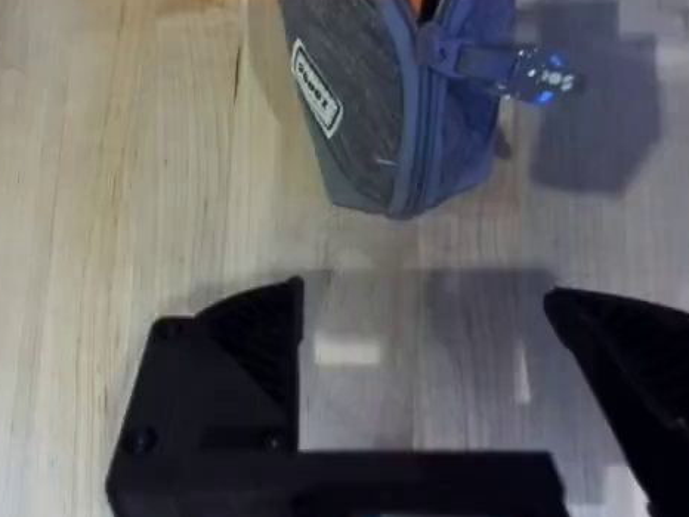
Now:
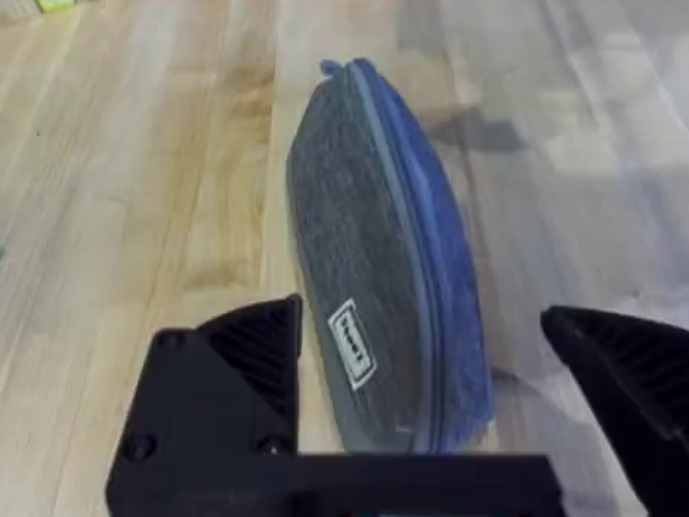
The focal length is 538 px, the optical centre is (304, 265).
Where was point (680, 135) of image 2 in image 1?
out of view
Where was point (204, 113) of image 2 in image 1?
out of view
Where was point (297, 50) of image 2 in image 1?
out of view
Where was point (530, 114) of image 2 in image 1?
out of view
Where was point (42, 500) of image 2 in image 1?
[39, 233]
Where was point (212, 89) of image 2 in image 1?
out of view
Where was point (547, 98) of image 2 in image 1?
out of view
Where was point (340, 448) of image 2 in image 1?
[324, 187]
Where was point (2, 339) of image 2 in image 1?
out of view
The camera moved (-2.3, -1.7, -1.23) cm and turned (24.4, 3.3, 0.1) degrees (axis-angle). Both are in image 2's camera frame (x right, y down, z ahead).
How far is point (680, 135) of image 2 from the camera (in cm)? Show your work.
Same point in image 1: out of view, so can't triangulate
Depth by eye ≈ 35.5 cm
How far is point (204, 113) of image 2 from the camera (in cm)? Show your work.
Same point in image 1: out of view, so can't triangulate
Depth by eye ≈ 40.2 cm
